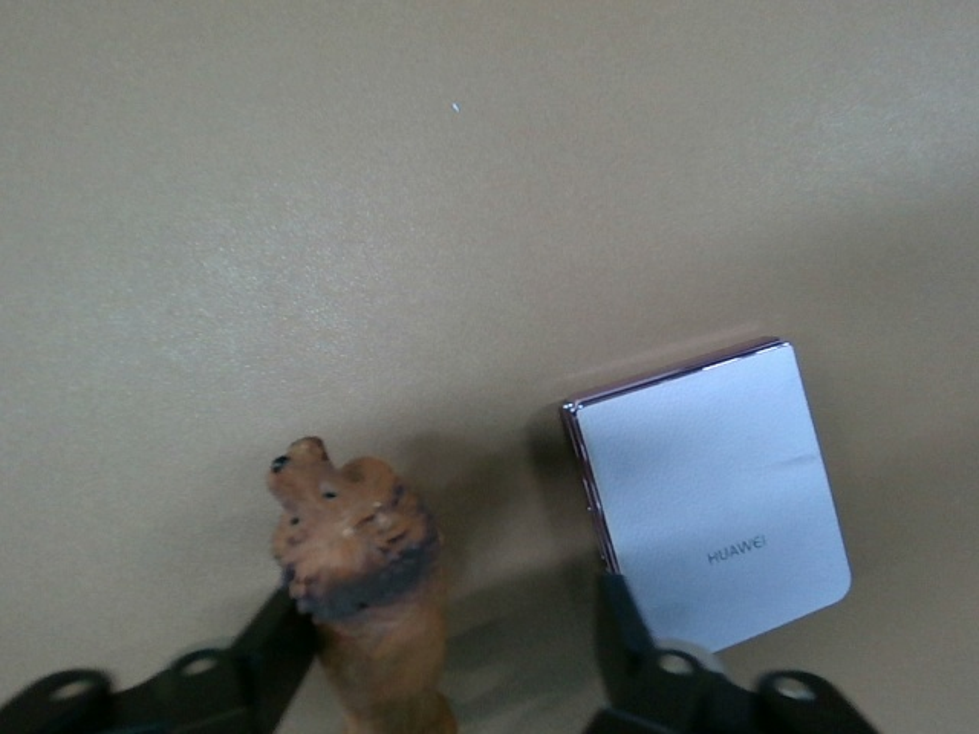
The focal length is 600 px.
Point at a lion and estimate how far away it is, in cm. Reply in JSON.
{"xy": [355, 568], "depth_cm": 11.8}
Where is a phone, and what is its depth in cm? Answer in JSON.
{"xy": [707, 496], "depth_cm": 18.3}
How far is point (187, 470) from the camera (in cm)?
17.3
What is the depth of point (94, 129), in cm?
17.0
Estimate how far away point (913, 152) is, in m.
0.205
